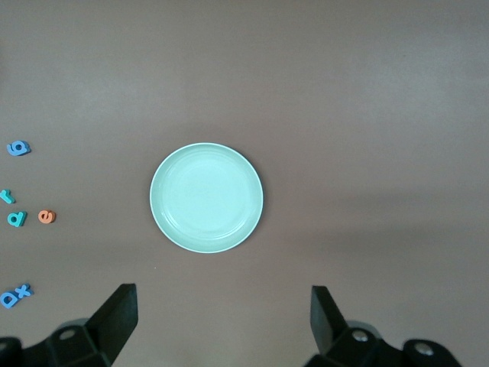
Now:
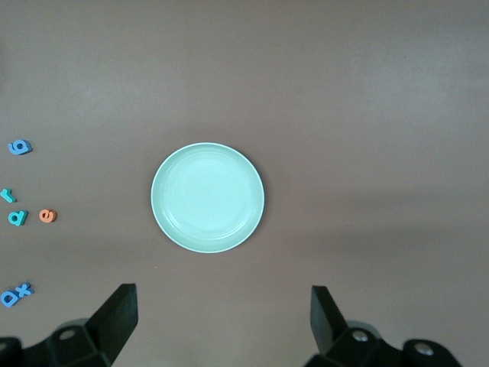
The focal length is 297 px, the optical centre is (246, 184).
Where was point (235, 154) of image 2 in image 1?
[234, 154]
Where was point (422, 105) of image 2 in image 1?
[420, 104]
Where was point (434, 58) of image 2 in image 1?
[432, 57]
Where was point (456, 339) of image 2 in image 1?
[456, 338]
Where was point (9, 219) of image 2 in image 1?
[8, 220]
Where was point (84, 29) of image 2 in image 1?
[82, 30]
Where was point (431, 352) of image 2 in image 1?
on the gripper
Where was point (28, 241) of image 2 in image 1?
[27, 242]
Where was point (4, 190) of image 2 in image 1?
[3, 191]
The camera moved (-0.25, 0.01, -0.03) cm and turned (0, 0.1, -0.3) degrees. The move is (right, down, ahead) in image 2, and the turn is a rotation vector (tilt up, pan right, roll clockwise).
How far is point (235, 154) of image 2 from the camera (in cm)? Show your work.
In image 1: (234, 154)
Lens distortion: small
Corrected for the turn = (234, 154) rotated by (0, -0.1, 0.3) degrees = (234, 154)
Shift in x = 234 − 235 = -1 px, too small to triangulate
Estimated depth ≈ 50.8 cm
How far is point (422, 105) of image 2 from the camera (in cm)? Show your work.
In image 1: (420, 104)
Lens distortion: small
Corrected for the turn = (420, 104) rotated by (0, -0.1, 0.3) degrees = (420, 105)
Shift in x = 420 − 422 = -2 px, too small to triangulate
Estimated depth ≈ 50.7 cm
